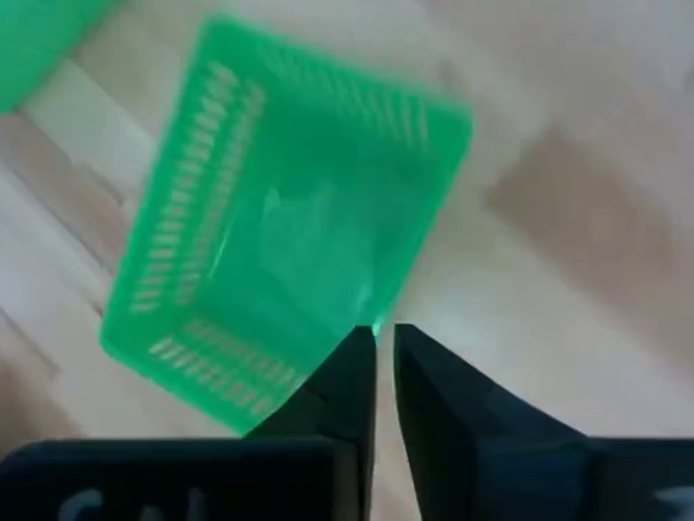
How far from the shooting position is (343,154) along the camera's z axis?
228 mm

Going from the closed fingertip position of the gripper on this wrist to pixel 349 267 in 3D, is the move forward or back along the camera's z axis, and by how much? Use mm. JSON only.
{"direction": "forward", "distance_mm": 123}

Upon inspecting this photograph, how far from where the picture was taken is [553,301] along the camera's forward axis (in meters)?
0.212

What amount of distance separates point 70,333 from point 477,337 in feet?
0.798

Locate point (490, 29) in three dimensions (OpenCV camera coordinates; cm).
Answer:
(6.4, -10.2, 20.9)

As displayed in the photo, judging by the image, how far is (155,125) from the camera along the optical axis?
0.843 ft

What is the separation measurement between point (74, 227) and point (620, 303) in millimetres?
296

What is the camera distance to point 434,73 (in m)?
0.217

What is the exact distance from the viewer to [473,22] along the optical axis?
0.690 feet

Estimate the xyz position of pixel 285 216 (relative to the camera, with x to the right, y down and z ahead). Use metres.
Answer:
(-0.031, -0.022, 0.238)

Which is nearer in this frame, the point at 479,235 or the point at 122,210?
the point at 479,235

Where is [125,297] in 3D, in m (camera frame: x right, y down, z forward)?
(-0.099, 0.016, 0.206)

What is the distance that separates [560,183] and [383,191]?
78mm

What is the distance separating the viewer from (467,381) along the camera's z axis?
0.249ft

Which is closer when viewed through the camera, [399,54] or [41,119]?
[399,54]

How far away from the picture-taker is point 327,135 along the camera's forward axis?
0.749ft

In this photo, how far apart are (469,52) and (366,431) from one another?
7.72 inches

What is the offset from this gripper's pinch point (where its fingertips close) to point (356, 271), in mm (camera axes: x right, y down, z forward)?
(-4, -15, 122)

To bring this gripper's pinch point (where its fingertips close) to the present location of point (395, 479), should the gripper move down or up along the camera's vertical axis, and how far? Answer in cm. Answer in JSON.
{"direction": "down", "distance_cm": 9.3}

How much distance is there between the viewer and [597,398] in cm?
21.1

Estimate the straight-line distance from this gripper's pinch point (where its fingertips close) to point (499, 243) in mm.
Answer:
127

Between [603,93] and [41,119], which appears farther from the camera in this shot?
[41,119]

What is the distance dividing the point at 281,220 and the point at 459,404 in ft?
0.600

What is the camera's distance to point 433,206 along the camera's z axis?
21.2 cm

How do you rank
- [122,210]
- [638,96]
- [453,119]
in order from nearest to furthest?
[453,119], [638,96], [122,210]

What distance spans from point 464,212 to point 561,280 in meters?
0.053

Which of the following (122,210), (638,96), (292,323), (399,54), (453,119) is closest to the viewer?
(453,119)
